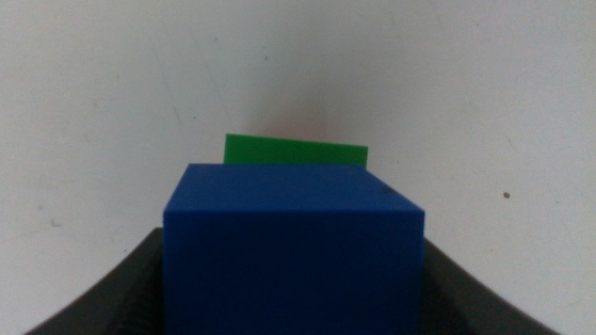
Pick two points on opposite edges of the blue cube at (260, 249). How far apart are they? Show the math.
Real size ≈ 5.5 cm
Edges: (163, 249), (422, 249)
Apparent size = 422 - 163 = 259 px
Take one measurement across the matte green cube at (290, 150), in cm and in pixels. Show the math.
Real size ≈ 5.1 cm
Edges: (225, 149), (367, 152)
Apparent size = √((367 - 225)² + (152 - 149)²) = 142 px
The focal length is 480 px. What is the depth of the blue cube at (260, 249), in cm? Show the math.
Depth = focal length · real size / apparent size = 480 · 5.5 / 259 = 10.2 cm
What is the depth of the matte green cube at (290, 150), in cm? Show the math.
Depth = focal length · real size / apparent size = 480 · 5.1 / 142 = 17.2 cm
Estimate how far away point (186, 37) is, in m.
0.264
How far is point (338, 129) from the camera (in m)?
0.264
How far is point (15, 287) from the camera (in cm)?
25.0
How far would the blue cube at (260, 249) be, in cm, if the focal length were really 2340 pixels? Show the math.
Depth = focal length · real size / apparent size = 2340 · 5.5 / 259 = 49.7 cm
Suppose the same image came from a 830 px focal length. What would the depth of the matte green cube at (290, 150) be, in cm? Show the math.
Depth = focal length · real size / apparent size = 830 · 5.1 / 142 = 29.8 cm
